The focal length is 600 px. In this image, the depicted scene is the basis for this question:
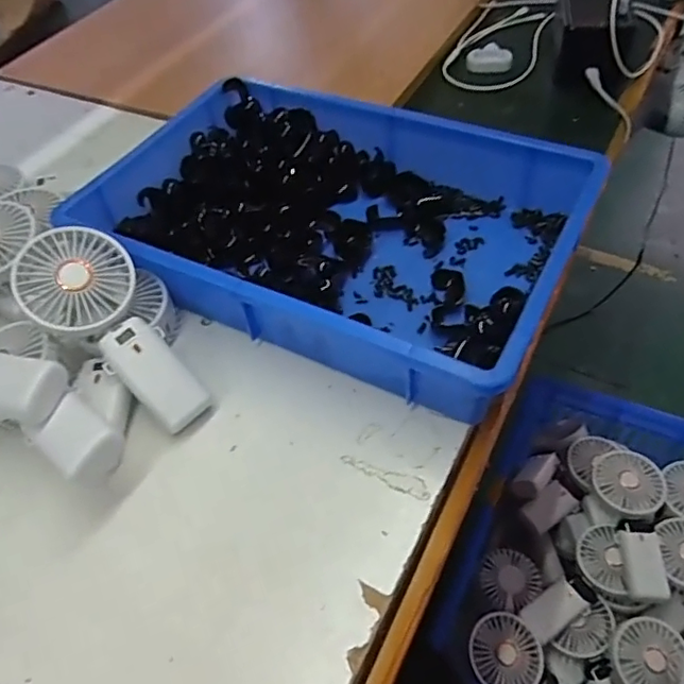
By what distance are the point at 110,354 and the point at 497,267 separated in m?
0.352

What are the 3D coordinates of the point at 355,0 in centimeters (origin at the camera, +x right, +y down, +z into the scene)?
(2.1, -54.3, 95.3)

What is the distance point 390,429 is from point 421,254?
19.5 centimetres

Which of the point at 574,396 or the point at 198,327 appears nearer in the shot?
the point at 198,327

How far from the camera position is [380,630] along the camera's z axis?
375 mm

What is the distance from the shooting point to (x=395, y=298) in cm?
54.7

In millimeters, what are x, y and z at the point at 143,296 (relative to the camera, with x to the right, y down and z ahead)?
(-173, -39, 524)

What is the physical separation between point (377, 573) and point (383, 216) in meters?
0.356

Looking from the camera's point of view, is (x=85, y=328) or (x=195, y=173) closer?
(x=85, y=328)

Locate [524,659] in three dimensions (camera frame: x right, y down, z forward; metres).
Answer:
(0.215, 0.374, 0.707)

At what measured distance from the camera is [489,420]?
1.552 ft

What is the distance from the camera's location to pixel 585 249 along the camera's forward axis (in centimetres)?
169.4

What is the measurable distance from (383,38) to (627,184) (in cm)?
93.9

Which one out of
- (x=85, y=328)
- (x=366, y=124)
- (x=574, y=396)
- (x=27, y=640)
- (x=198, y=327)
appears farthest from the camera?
(x=574, y=396)

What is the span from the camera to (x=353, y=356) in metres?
0.464

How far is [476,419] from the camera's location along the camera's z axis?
0.455m

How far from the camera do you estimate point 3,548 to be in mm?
429

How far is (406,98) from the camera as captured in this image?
0.793 m

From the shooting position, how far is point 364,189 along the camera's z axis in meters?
0.652

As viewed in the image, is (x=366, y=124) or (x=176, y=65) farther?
(x=176, y=65)

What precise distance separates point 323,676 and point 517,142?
486mm

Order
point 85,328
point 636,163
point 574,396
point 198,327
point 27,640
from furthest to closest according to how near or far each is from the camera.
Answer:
point 636,163
point 574,396
point 198,327
point 85,328
point 27,640

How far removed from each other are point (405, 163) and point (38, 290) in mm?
391
